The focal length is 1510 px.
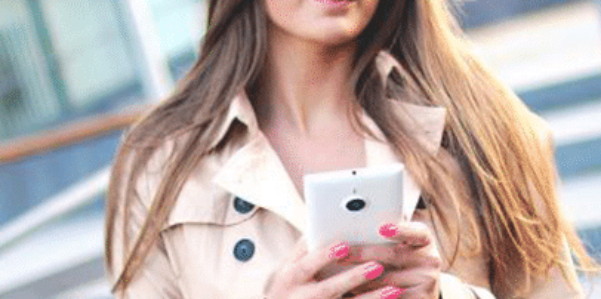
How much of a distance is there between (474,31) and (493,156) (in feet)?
33.9

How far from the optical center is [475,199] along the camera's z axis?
2142 mm

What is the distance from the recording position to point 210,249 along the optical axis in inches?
84.7

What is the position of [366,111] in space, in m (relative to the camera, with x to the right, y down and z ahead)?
(0.10, -0.06, 2.25)

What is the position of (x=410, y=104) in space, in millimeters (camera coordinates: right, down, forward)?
(161, -66, 2201)

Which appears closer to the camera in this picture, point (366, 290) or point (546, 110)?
point (366, 290)

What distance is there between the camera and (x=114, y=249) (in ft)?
7.38

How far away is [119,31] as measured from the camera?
2035cm

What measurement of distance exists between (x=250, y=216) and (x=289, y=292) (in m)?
0.28

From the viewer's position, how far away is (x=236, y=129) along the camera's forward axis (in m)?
2.25

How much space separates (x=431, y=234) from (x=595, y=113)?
456cm

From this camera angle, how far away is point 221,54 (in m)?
2.29

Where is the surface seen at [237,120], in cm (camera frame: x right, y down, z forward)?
(-9, -4, 225)

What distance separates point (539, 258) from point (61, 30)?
59.7ft

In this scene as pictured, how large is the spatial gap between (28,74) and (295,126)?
57.9 feet

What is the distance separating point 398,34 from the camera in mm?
2250

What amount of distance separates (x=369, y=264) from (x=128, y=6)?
629 cm

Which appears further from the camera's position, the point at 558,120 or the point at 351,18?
the point at 558,120

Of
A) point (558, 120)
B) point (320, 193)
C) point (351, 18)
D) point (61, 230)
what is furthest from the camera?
point (61, 230)

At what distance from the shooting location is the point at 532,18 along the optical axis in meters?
11.8

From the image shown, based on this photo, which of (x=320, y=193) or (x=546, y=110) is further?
(x=546, y=110)

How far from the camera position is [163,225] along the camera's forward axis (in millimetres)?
2178

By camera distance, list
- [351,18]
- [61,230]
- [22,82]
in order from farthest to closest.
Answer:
[22,82]
[61,230]
[351,18]
